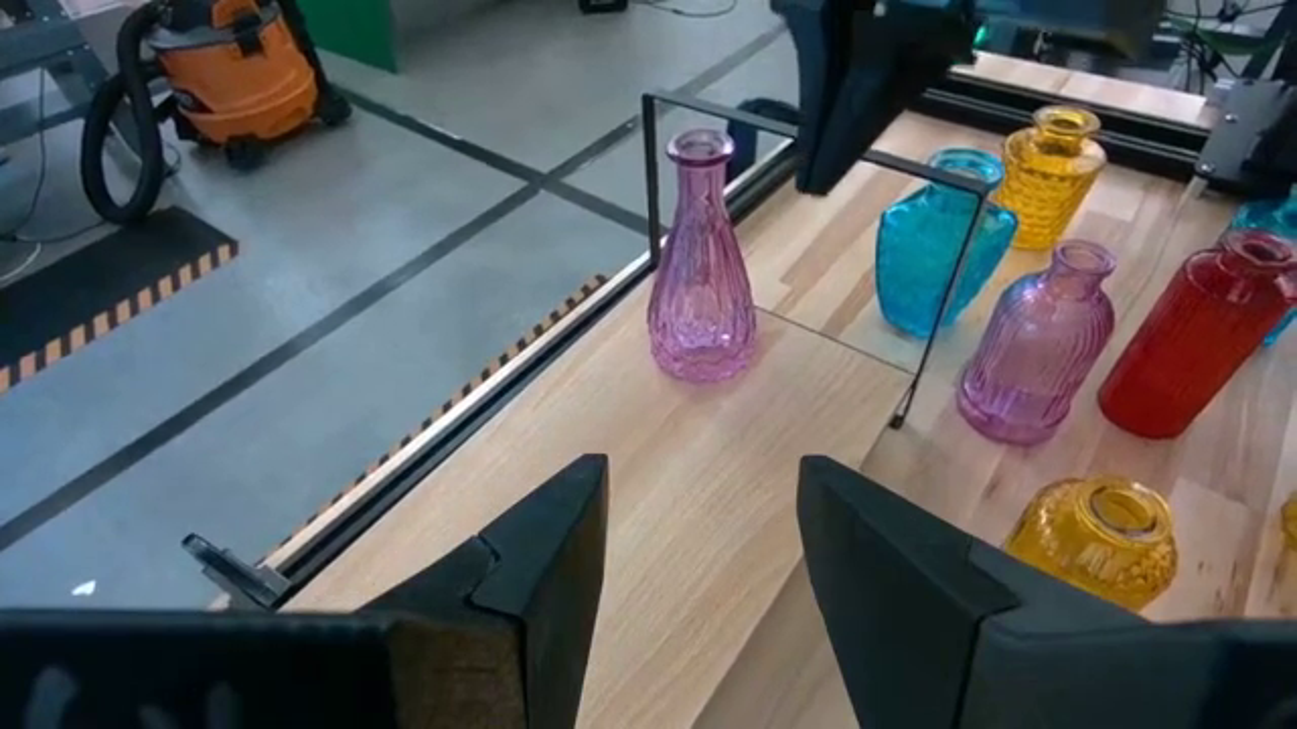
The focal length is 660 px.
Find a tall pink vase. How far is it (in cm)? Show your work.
Position in the image: (700, 306)
Edges: (702, 130), (702, 381)
Apparent size = 381 - 130 = 251 px
Actual size ~ 14.9 cm
Depth = focal length * actual size / apparent size = 660 * 14.9 / 251 = 39.2 cm
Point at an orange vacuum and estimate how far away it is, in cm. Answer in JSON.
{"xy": [236, 61], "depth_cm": 226.4}
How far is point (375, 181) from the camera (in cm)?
232.2
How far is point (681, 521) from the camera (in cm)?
34.7
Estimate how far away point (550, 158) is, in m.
2.357
